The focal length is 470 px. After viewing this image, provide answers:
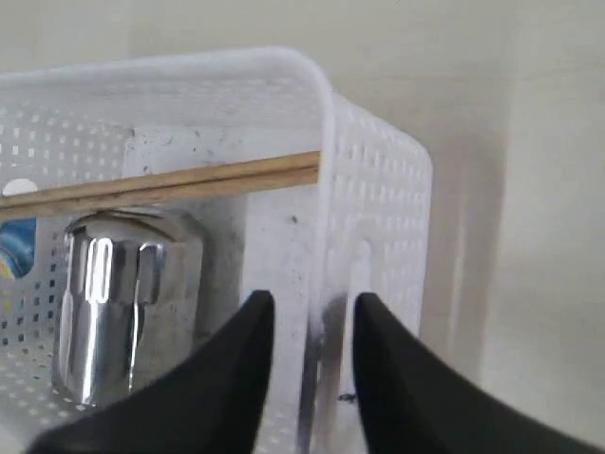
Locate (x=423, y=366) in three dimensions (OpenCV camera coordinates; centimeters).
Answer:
(2.1, 2.4, 8.2)

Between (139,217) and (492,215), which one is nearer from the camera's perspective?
(492,215)

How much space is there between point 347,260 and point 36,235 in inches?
8.06

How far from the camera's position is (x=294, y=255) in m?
0.212

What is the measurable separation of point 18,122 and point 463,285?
217 millimetres

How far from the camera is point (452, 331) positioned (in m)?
0.175

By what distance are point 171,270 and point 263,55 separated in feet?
0.381

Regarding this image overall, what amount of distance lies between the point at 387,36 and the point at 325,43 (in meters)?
0.030

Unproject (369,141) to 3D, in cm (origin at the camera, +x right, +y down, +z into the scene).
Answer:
(1.7, -2.2, 12.0)

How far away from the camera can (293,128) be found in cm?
20.6

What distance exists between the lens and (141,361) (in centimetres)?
20.2

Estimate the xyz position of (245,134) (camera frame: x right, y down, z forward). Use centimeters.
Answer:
(-2.8, -4.5, 22.8)

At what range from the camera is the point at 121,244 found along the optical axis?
189 millimetres

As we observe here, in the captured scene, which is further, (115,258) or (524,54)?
(115,258)

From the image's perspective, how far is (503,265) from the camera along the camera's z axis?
0.164 metres

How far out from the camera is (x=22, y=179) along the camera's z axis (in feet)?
0.765

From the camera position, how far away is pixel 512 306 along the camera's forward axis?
0.163m

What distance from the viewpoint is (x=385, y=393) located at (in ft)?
0.277

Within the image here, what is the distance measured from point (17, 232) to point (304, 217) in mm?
154

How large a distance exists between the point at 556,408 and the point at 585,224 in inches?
2.39

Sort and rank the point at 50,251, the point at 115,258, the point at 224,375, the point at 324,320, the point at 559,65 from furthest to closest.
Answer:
1. the point at 50,251
2. the point at 115,258
3. the point at 559,65
4. the point at 324,320
5. the point at 224,375

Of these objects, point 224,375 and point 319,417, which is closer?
point 224,375

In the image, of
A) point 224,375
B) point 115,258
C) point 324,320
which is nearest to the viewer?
point 224,375
